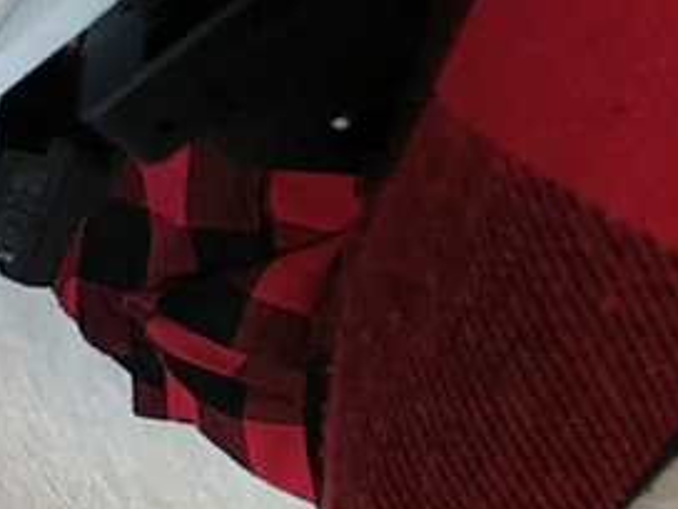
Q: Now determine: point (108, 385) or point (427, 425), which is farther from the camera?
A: point (108, 385)
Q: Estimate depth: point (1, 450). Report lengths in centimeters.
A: 58.2 cm
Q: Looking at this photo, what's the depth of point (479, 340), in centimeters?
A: 6.4 cm
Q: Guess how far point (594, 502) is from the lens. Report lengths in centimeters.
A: 6.4 cm
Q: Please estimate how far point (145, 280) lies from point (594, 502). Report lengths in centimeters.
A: 29.6 cm
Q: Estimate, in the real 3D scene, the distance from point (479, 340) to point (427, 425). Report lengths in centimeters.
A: 0.8 cm
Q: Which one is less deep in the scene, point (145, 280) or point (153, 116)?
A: point (153, 116)
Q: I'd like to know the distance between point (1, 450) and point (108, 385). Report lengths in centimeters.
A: 20.4 cm
